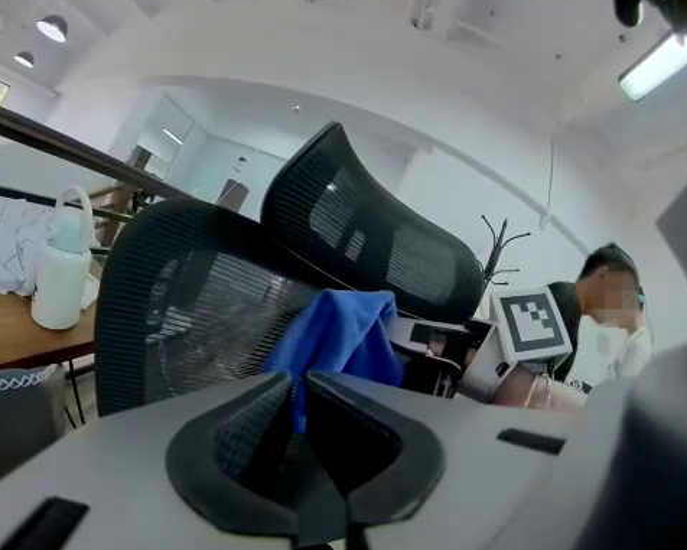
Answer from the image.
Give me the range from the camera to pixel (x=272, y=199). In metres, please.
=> About 0.15 m.
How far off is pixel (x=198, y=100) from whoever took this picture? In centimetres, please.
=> Somewhere near 234 cm.
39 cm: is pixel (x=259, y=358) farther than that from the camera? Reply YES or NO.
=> NO.
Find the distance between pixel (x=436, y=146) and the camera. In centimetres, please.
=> Estimated at 147 cm.
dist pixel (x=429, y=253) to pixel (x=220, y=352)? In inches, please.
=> It's about 12 in.
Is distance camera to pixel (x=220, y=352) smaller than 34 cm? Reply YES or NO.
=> YES.
